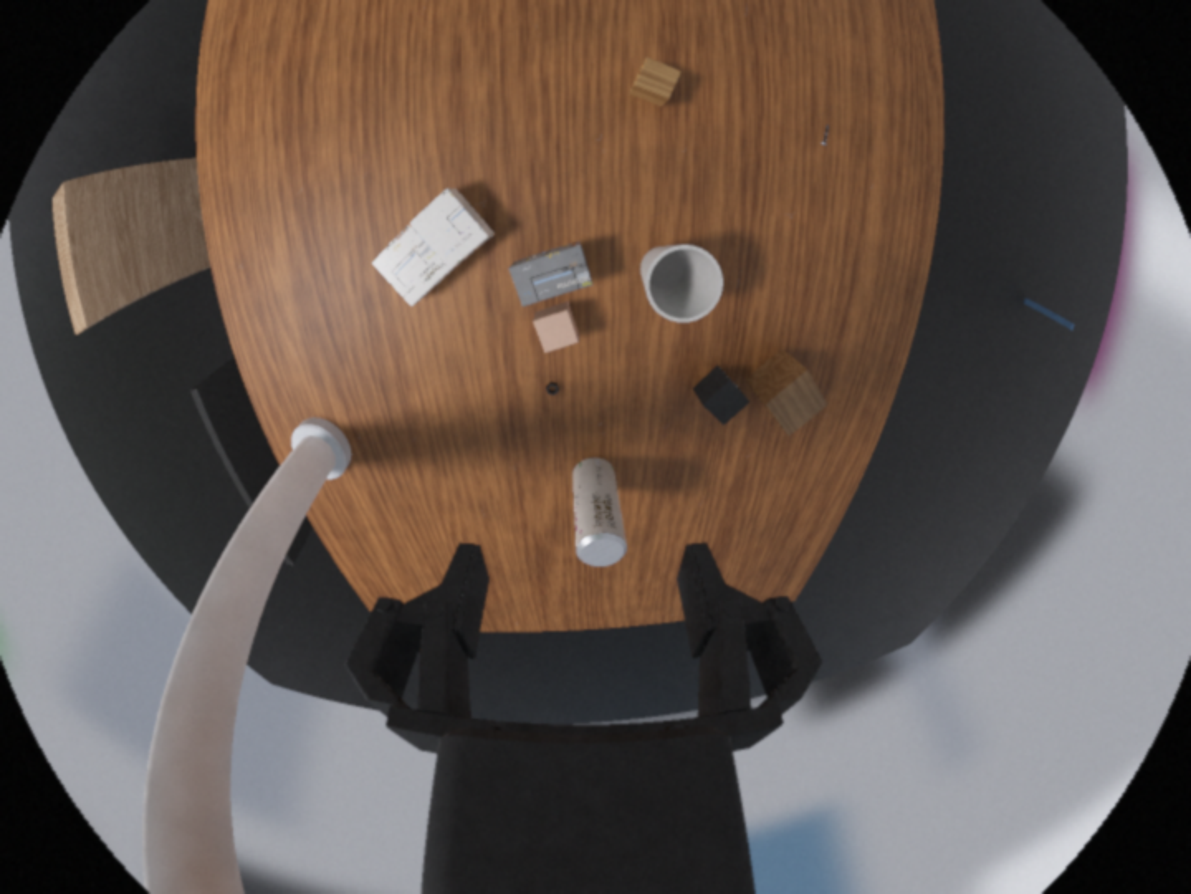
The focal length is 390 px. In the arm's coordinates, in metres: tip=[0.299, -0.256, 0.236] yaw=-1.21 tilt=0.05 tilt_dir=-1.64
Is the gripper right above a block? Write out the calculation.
Block: pixel (556, 326)
Spot straight below the gripper: (569, 302)
Gap right in the picture ~ -0.012 m
Gap up in the picture ~ -0.016 m
Picture right, in the arm's axes = (cos(yaw), sin(yaw)) = (cos(-1.21), sin(-1.21)) = (0.353, -0.936)
Picture up, in the arm's axes = (-sin(yaw), cos(yaw)) = (0.936, 0.353)
Move = gap right * picture right + gap up * picture up = -0.012 * (0.353, -0.936) + (-0.016) * (0.936, 0.353) = (-0.019, 0.006) m
New position = tip + move = (0.299, -0.256) + (-0.019, 0.006) = (0.280, -0.250) m
Length of the move = sqrt((-0.019)**2 + 0.006**2) = 0.01992 m
Lined up (within 0.02 m)? 0.01992 < 0.02, so yes
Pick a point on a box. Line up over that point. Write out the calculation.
Box: pixel (550, 273)
Spot straight below the gripper: (569, 302)
Gap right in the picture ~ -0.017 m
Gap up in the picture ~ 0.037 m
Picture right, in the arm's axes = (cos(yaw), sin(yaw)) = (cos(-1.21), sin(-1.21)) = (0.353, -0.936)
Picture up, in the arm's axes = (-sin(yaw), cos(yaw)) = (0.936, 0.353)
Move = gap right * picture right + gap up * picture up = -0.017 * (0.353, -0.936) + 0.037 * (0.936, 0.353) = (0.029, 0.029) m
New position = tip + move = (0.299, -0.256) + (0.029, 0.029) = (0.328, -0.227) m
Length of the move = sqrt(0.029**2 + 0.029**2) = 0.041 m
Already lined up (within 0.02 m)? 0.041 >= 0.02, so no
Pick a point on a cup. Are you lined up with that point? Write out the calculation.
Cup: pixel (682, 282)
Spot straight below the gripper: (569, 302)
Gap right in the picture ~ 0.112 m
Gap up in the picture ~ 0.026 m
Picture right, in the arm's axes = (cos(yaw), sin(yaw)) = (cos(-1.21), sin(-1.21)) = (0.353, -0.936)
Picture up, in the arm's axes = (-sin(yaw), cos(yaw)) = (0.936, 0.353)
Move = gap right * picture right + gap up * picture up = 0.112 * (0.353, -0.936) + 0.026 * (0.936, 0.353) = (0.064, -0.096) m
New position = tip + move = (0.299, -0.256) + (0.064, -0.096) = (0.363, -0.352) m
Length of the move = sqrt(0.064**2 + (-0.096)**2) = 0.115 m
Lined up (within 0.02 m)? 0.115 >= 0.02, so no
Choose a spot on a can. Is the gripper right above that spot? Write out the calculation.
Can: pixel (597, 514)
Spot straight below the gripper: (569, 302)
Gap right in the picture ~ 0.026 m
Gap up in the picture ~ -0.192 m
Picture right, in the arm's axes = (cos(yaw), sin(yaw)) = (cos(-1.21), sin(-1.21)) = (0.353, -0.936)
Picture up, in the arm's axes = (-sin(yaw), cos(yaw)) = (0.936, 0.353)
Move = gap right * picture right + gap up * picture up = 0.026 * (0.353, -0.936) + (-0.192) * (0.936, 0.353) = (-0.171, -0.092) m
New position = tip + move = (0.299, -0.256) + (-0.171, -0.092) = (0.128, -0.348) m
Length of the move = sqrt((-0.171)**2 + (-0.092)**2) = 0.194 m
Lined up (within 0.02 m)? 0.194 >= 0.02, so no
